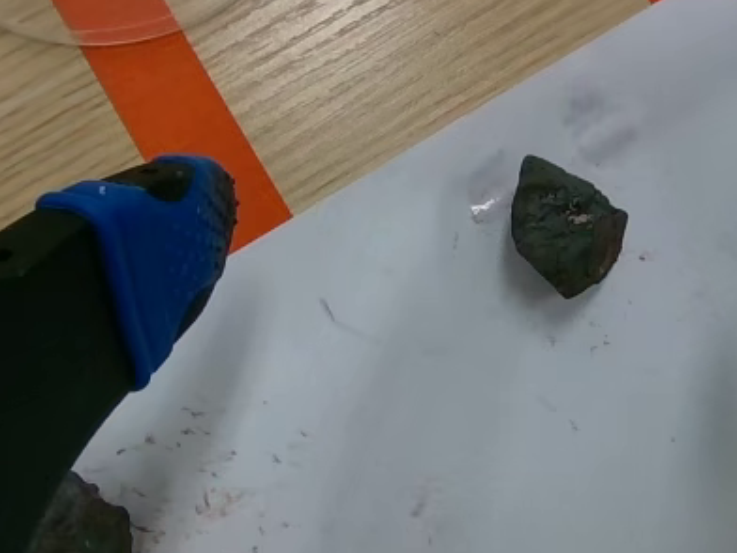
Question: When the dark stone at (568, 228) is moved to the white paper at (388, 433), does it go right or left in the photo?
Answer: left

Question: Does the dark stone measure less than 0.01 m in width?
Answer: no

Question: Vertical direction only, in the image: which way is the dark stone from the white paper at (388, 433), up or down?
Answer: up

